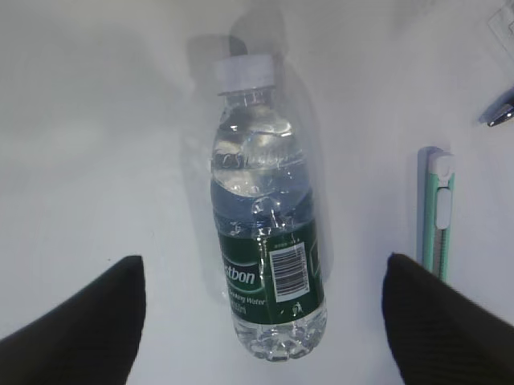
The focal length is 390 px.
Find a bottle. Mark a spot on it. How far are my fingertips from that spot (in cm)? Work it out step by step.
Where the fingertips would meet: pixel (264, 283), depth ≈ 12.0 cm
Bottle: pixel (261, 192), depth ≈ 20.7 cm
Forward = object depth - fingertip depth = 20.7 - 12.0 = 8.7 cm
Right of the fingertips ≈ 0.0 cm
Down from the fingertips ≈ -2.5 cm
Total distance = √(forward² + right² + down²) = √(8.7² + 0.0² + (-2.5)²) = 9.1 cm
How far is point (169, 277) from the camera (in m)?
0.277
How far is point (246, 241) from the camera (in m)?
0.213
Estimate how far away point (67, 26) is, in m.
0.231
